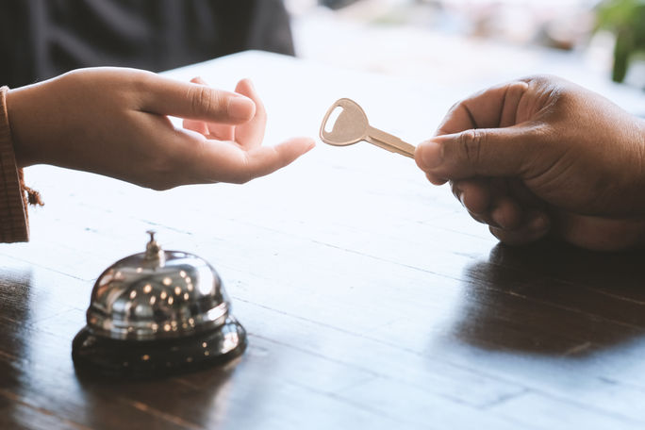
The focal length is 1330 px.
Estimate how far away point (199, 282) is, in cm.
64.0
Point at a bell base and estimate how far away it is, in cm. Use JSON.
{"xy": [157, 352], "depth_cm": 62.7}
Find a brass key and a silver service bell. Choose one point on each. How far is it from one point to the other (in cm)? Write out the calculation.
Brass key: pixel (358, 129), depth ≈ 78.8 cm
Silver service bell: pixel (157, 318), depth ≈ 62.7 cm
Offset across the image ≈ 14.1 cm
Depth offset = 78.8 - 62.7 = 16.1 cm
Straight-line distance = sqrt(offset across the image^2 + depth offset^2) = sqrt(14.1^2 + 16.1^2) = 21.4 cm
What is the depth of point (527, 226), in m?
0.808
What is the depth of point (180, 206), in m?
0.863
